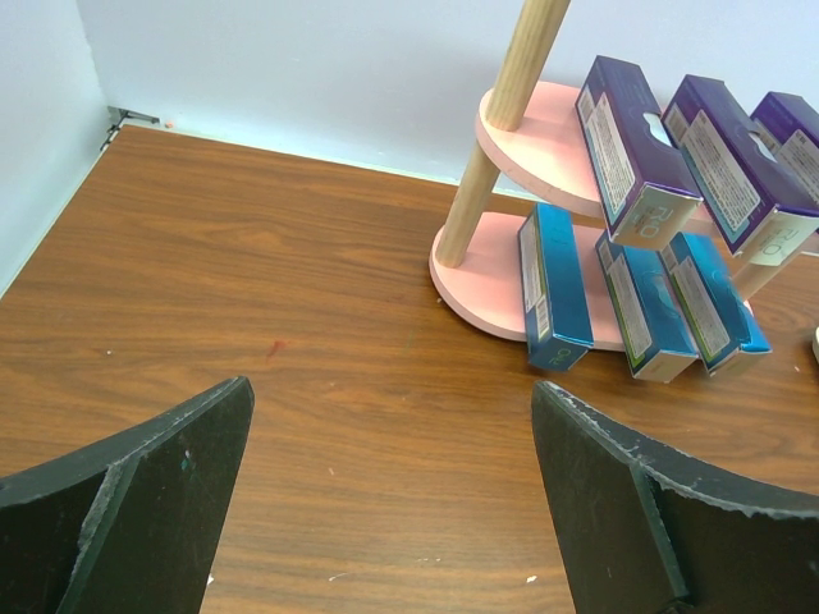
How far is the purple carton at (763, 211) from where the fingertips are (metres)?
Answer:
Roughly 0.32m.
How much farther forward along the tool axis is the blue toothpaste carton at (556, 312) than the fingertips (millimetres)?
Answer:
Roughly 217mm.
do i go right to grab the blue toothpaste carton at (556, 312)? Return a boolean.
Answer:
True
